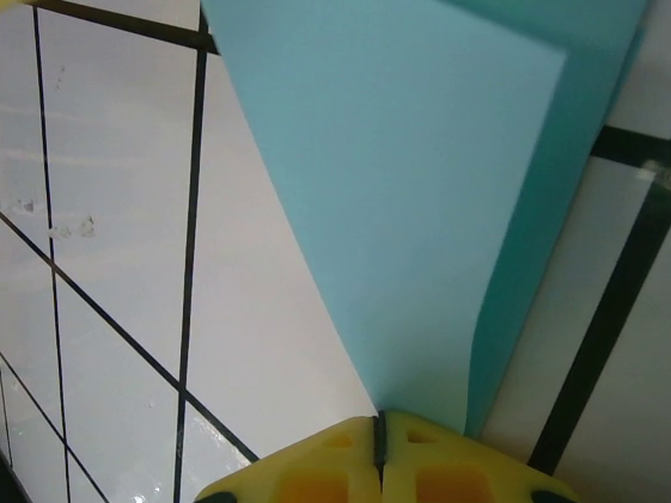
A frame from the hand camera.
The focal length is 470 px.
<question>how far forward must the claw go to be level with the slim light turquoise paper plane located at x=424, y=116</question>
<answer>Around 0.010m forward.</answer>
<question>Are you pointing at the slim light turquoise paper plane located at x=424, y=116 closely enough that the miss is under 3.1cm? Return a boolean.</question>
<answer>false</answer>
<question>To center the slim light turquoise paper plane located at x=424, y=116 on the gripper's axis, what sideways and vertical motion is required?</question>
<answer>It's 0.006m right and 0.060m up.</answer>
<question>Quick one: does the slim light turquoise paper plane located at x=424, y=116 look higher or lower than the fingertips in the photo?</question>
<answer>The slim light turquoise paper plane located at x=424, y=116 is higher in the photo.</answer>
